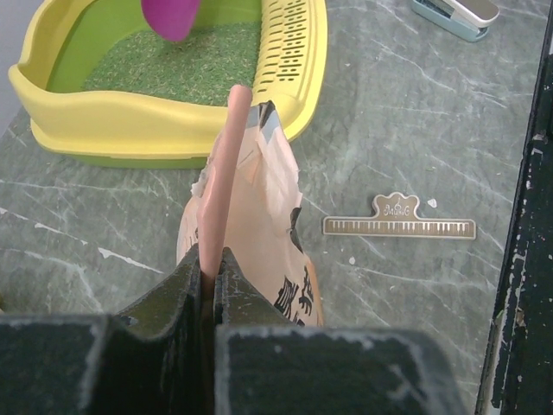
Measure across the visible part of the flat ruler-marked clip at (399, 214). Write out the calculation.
Physical size: about 4.9 cm
Opposite edges: (399, 237), (400, 193)
Size in pixels = sqrt((400 - 399)^2 + (237 - 193)^2) = 44 px
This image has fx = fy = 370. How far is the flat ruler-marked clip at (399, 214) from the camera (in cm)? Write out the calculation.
Distance = focal length * physical size / size in pixels = 370 * 4.9 / 44 = 41.2 cm
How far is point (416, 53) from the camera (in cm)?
47.7
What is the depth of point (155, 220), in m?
0.473
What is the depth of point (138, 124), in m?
0.389
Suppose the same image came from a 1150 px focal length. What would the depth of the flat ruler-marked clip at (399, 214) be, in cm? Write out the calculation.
Distance = focal length * physical size / size in pixels = 1150 * 4.9 / 44 = 128.1 cm
